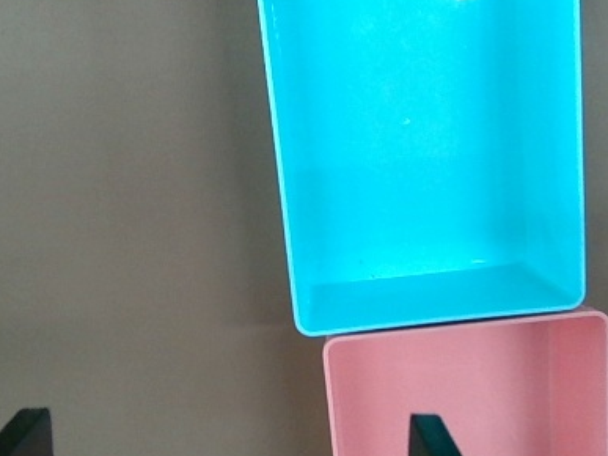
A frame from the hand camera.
Input: Work out how far the point at column 297, row 318 is from the camera's viewpoint. In cm, please.
Output: 51 cm
Input: How far does the point at column 2, row 398 lie from the point of view of this shot, in cm?
Output: 62 cm
Input: Checking: how far is the point at column 305, row 337 from my camera right now, in cm?
Output: 61 cm
Input: Length of the straight line joining the point at column 2, row 398 and the point at column 54, row 305, in cm?
Output: 12 cm
Input: Please tell me the depth of the point at column 465, row 220 as seen from the camera. In cm, please.
Output: 60 cm
Input: Looking at this photo, what's the depth of the point at column 225, row 150, in cm?
Output: 58 cm
Input: Please compute the straight-line distance between the point at column 465, row 220 and the point at column 305, row 337. In cm, please.
Output: 19 cm
Input: Give the depth of the point at column 550, row 112 relative to the camera. In cm, please.
Output: 52 cm
